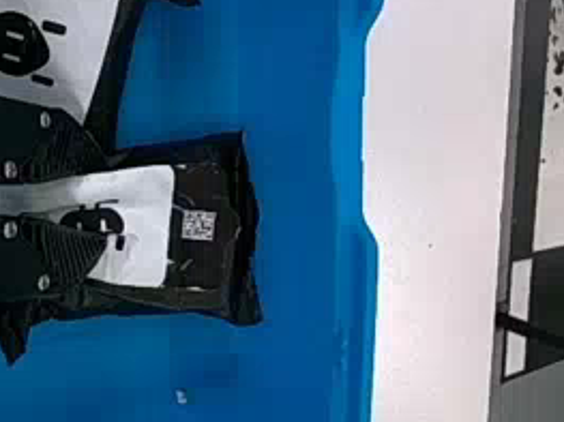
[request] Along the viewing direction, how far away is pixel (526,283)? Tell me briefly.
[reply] Close to 1.57 m.
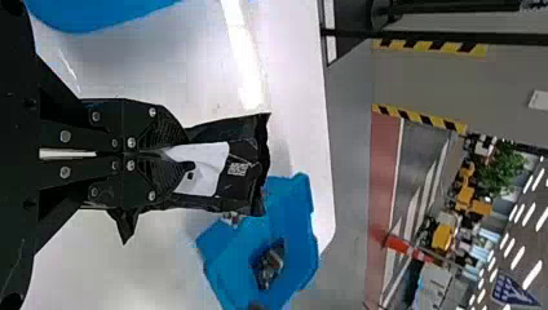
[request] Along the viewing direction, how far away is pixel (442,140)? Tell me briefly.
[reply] Close to 5.68 m.
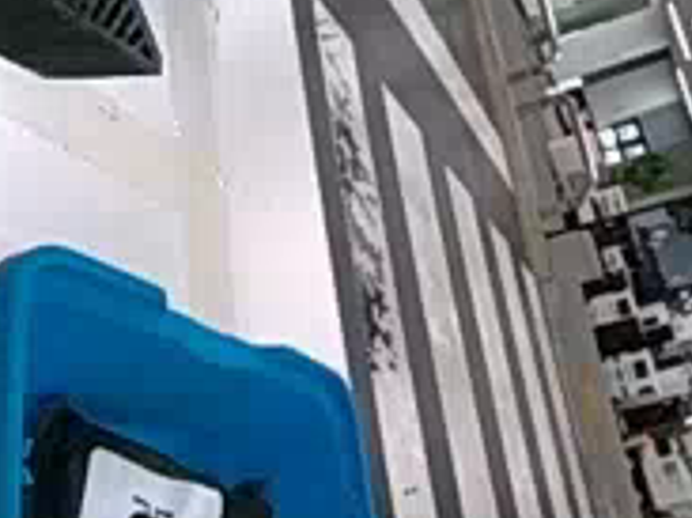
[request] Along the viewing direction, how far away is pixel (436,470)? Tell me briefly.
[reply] Close to 3.09 m.
